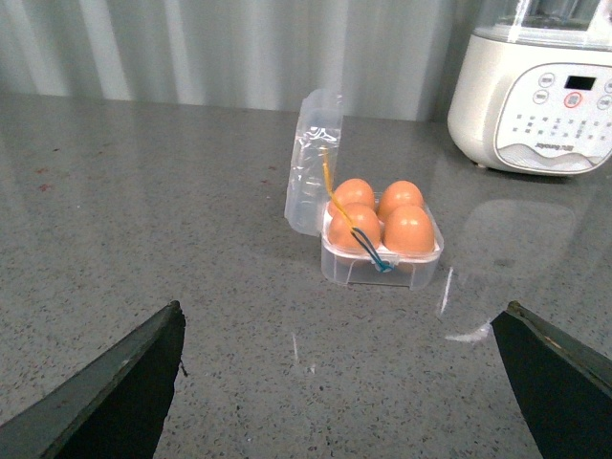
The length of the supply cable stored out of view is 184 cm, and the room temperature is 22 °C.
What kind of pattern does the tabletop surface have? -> The tabletop has a fine speckled pattern.
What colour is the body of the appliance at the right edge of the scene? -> The body of the appliance is white or cream.
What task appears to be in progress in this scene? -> The gripper appears to be approaching an open plastic container of eggs, possibly to handle the container or its contents.
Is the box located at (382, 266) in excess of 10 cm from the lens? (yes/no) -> Yes.
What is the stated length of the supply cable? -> The stated length of the supply cable is 184 cm.
